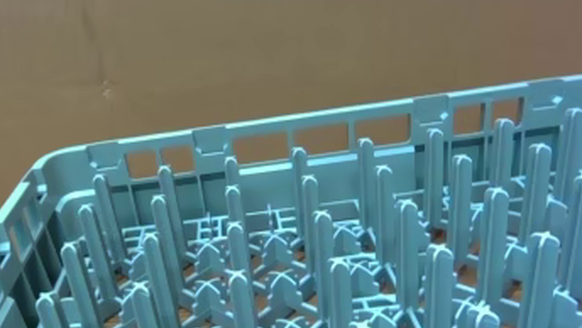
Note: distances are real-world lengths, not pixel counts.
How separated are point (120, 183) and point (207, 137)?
88mm

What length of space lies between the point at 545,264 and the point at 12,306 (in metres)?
0.323

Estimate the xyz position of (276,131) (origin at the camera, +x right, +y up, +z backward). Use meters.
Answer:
(-0.014, 0.028, -0.475)

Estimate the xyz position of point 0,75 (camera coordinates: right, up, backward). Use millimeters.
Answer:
(-312, 97, -557)

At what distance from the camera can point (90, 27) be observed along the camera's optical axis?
1.798ft

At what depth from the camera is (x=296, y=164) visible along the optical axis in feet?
1.549

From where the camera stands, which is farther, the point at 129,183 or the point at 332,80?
the point at 332,80

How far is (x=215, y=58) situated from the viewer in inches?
22.61

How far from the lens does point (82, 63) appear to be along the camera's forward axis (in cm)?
56.1

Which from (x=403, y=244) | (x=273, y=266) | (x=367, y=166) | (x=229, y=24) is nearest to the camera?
(x=403, y=244)

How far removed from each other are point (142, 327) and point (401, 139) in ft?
1.072

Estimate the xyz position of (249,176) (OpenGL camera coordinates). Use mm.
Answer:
(-38, -11, -484)

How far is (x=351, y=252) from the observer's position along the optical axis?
1.499 ft

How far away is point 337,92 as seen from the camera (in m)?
0.601

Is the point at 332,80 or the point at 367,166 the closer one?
the point at 367,166

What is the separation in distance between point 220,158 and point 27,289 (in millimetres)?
194

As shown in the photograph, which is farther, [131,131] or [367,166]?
[131,131]

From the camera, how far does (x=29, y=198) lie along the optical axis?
398 mm

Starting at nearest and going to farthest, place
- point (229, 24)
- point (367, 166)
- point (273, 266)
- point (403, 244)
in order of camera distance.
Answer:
point (403, 244) → point (273, 266) → point (367, 166) → point (229, 24)

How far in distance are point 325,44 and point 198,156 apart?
19.3 cm

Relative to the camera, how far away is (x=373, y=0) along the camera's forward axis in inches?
22.32

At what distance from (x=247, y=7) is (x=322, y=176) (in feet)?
0.631

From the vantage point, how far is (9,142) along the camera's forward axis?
590 millimetres
